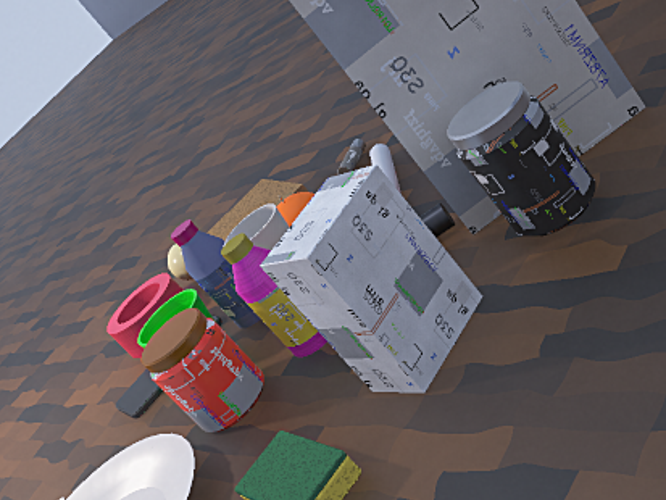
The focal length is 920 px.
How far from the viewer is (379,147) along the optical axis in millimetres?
1153

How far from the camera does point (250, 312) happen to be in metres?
1.05

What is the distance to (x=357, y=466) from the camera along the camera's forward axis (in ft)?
2.33

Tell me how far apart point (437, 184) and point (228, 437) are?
1.030ft

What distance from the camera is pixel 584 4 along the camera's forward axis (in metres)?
1.15

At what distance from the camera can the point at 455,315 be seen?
0.77 m

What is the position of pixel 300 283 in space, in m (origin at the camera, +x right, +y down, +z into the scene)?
(-0.025, 0.026, 0.718)

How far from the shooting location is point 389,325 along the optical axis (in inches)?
28.60

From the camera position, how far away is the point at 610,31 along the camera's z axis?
1.04 meters

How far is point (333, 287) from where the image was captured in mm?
696

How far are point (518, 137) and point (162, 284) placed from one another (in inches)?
24.15

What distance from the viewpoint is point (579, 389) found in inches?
24.98

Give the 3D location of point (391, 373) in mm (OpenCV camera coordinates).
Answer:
(46, 99, 747)

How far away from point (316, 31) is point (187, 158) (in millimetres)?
1157

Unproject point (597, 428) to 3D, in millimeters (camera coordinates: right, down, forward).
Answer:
(165, 112, 598)
